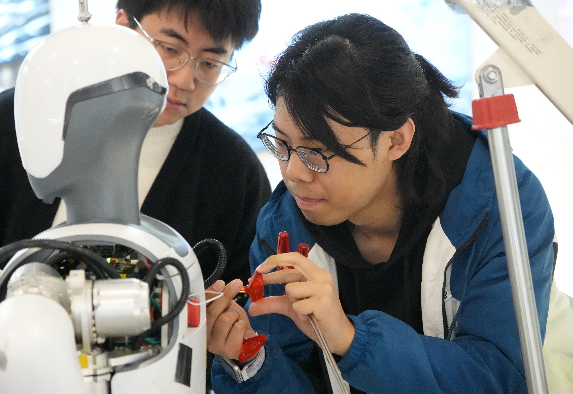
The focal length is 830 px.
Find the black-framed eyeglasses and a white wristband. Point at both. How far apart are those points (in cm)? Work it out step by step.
Black-framed eyeglasses: at (302, 152), depth ~ 123.0 cm
White wristband: at (246, 369), depth ~ 122.2 cm
Difference in the image plane ~ 33.0 cm
Depth difference = 123.0 - 122.2 = 0.8 cm
Total distance = sqrt(difference in the image plane**2 + depth difference**2) = sqrt(33.0**2 + 0.8**2) = 33.0 cm
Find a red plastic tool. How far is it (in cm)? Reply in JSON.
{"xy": [282, 247], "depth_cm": 124.9}
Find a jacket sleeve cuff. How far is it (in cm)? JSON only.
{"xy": [356, 345], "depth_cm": 113.3}
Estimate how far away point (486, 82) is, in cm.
94.9
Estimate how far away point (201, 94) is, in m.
1.49
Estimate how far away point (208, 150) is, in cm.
162.9
